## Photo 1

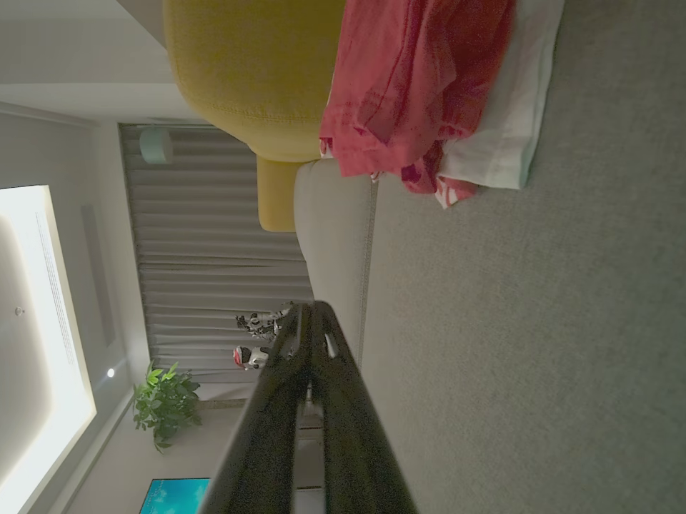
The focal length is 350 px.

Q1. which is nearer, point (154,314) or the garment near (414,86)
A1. garment near (414,86)

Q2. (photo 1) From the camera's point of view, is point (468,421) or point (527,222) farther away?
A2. point (468,421)

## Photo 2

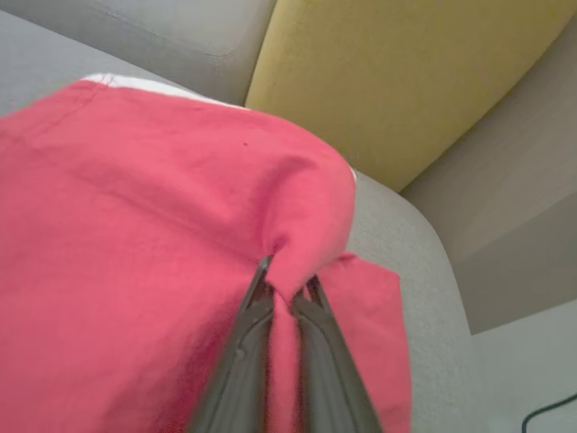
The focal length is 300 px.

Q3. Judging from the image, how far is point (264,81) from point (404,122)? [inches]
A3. 7.9

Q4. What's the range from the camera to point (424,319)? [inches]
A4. 10.7

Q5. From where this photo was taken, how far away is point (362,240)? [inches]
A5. 11.7

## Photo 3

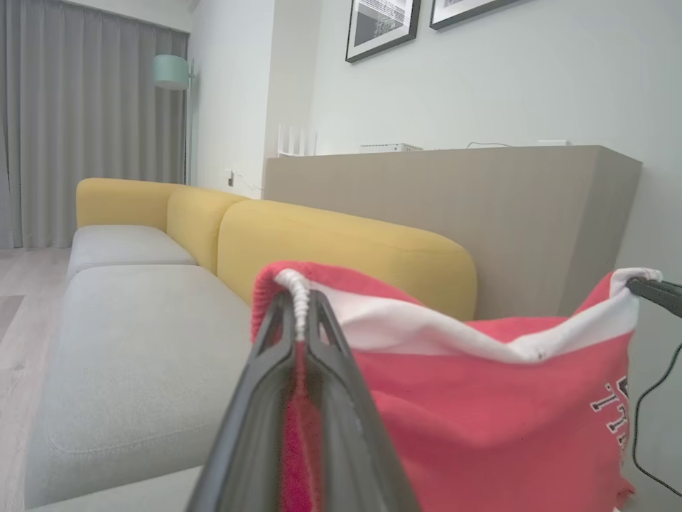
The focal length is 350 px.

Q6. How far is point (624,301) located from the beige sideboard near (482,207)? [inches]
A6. 28.4

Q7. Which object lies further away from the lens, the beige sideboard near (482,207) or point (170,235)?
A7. point (170,235)

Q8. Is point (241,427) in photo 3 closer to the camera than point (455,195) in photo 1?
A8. yep

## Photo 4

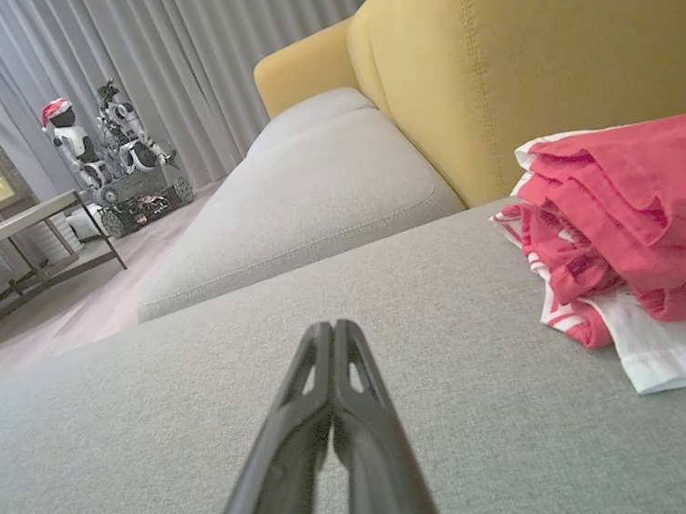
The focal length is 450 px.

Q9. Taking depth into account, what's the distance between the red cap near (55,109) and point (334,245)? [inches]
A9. 143.5

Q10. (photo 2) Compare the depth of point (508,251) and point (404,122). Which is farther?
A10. point (404,122)

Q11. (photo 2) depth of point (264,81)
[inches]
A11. 16.8

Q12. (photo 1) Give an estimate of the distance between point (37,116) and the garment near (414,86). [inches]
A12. 134.8

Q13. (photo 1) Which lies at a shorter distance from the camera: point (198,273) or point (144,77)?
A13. point (144,77)

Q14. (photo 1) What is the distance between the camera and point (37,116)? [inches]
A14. 97.3

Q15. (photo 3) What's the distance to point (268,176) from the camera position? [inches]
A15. 73.9

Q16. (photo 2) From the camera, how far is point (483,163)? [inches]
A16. 16.2

